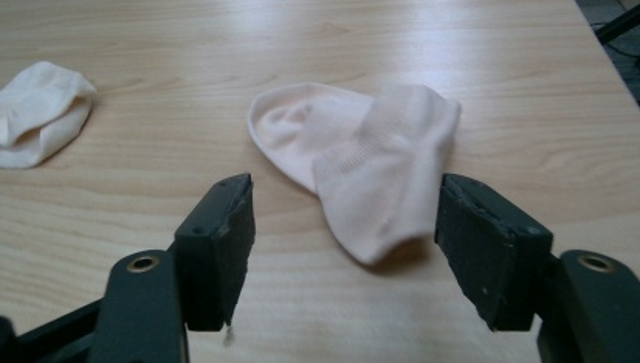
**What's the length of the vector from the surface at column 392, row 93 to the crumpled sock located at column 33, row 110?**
~24.3cm.

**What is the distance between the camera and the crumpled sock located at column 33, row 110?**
~23.0cm.

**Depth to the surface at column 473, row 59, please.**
~22.7cm.

